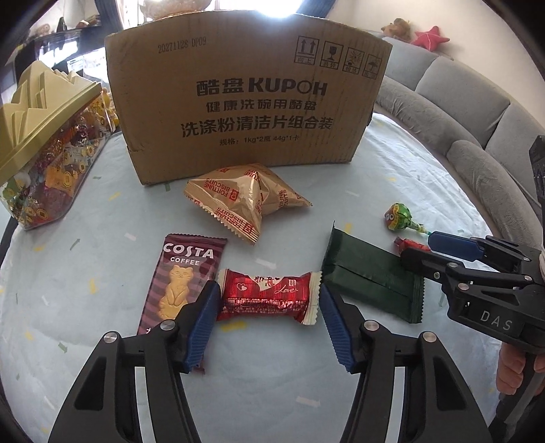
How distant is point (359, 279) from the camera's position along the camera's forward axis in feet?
0.42

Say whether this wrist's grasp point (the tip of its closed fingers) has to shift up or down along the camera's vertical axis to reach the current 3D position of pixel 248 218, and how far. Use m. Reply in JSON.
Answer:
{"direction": "up", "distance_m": 0.043}

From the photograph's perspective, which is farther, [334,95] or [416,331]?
[334,95]

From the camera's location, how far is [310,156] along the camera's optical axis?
0.20 m

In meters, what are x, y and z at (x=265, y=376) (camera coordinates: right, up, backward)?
(-0.002, -0.081, -0.098)

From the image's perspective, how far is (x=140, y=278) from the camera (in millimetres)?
124

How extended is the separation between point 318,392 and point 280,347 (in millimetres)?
37

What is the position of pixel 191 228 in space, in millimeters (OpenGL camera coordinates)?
(-61, 3, -153)

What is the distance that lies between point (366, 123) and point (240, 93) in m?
0.13

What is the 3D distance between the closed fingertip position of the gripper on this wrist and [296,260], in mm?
28

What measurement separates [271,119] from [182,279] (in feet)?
0.46

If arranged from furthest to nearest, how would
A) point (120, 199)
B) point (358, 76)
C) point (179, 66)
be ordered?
point (120, 199), point (358, 76), point (179, 66)

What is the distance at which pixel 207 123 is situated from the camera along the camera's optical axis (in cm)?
14.4

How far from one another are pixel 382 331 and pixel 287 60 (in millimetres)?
173

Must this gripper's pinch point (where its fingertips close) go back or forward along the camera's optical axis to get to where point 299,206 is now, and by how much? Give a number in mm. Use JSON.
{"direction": "forward", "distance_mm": 44}

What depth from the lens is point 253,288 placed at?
11.1cm

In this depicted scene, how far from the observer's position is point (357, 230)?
0.17 metres

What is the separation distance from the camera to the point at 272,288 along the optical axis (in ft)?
0.37

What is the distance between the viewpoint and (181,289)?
116 millimetres

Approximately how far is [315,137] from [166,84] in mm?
139

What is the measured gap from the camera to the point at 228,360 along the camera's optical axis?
0.334 feet

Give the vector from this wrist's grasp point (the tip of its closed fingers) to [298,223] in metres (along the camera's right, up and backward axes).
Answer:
(0.023, 0.042, -0.034)

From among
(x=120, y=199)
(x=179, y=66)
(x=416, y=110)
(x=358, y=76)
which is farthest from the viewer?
(x=416, y=110)

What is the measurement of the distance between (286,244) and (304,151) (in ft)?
0.33

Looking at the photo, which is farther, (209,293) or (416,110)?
(416,110)

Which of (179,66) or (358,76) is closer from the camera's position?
(179,66)

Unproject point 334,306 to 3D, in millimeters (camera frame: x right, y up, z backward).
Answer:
(31, -35, -92)
